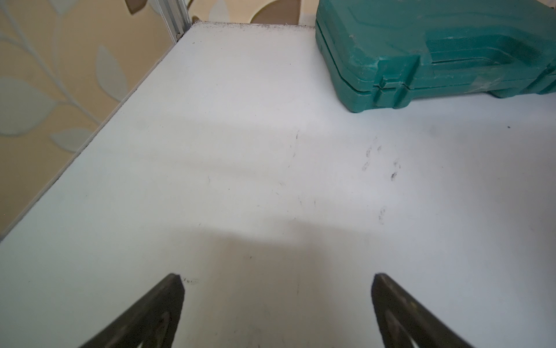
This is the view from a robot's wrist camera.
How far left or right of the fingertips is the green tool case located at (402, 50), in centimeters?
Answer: 11.4 cm right
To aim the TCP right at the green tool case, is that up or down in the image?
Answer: up
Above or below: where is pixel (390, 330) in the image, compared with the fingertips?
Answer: below
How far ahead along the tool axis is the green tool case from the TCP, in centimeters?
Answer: ~14.3 cm
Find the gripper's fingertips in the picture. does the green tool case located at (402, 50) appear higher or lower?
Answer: higher
